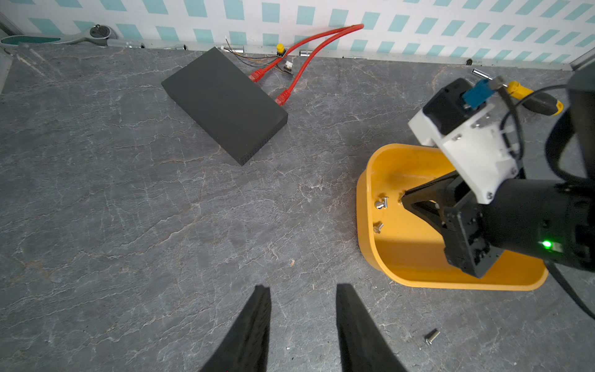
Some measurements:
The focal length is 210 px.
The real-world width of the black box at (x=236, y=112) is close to 10.1 cm.
